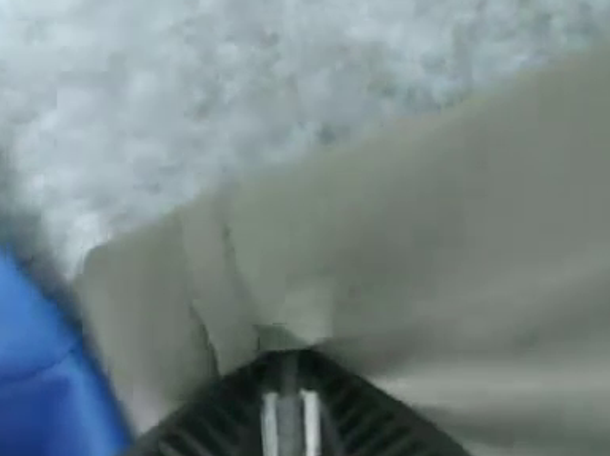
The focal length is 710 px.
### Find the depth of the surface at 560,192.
Approx. 0.105 metres.

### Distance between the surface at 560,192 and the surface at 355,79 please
Approx. 0.035 metres.

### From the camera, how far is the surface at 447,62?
Approx. 0.106 metres.

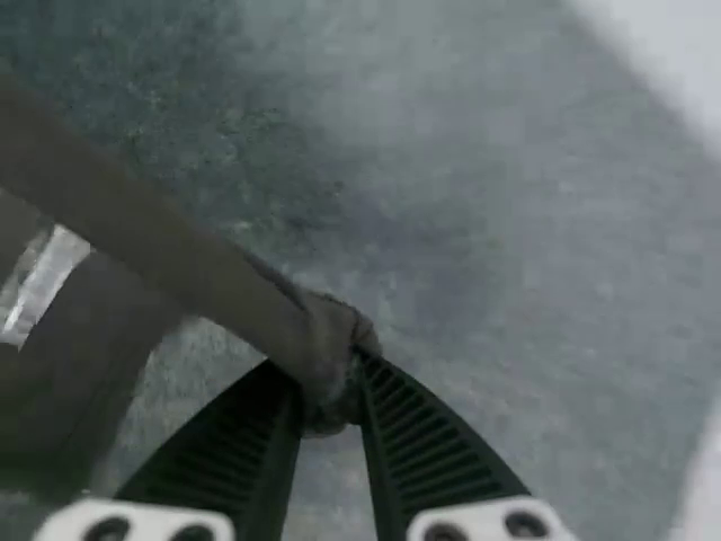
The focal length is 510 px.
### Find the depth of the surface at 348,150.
Approx. 0.309 metres.

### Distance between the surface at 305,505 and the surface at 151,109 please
Approx. 0.242 metres.

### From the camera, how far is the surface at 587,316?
Approx. 0.390 metres.

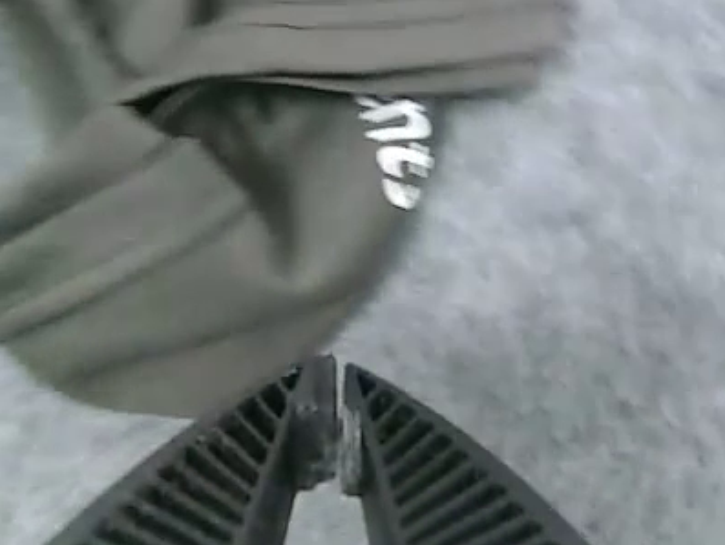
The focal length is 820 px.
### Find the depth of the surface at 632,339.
Approx. 0.228 metres.

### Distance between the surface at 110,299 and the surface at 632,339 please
Approx. 0.139 metres.

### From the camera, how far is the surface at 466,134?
Approx. 0.229 metres.

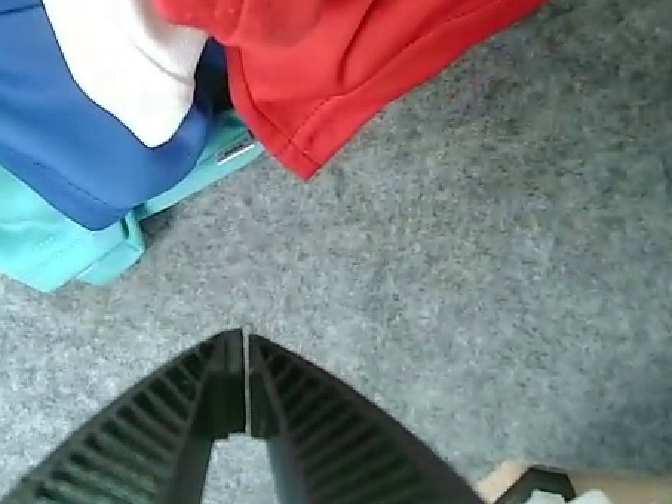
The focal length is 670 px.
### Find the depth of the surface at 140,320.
Approx. 0.257 metres.

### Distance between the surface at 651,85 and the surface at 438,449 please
Approx. 0.142 metres.

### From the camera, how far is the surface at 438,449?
Approx. 0.248 metres.

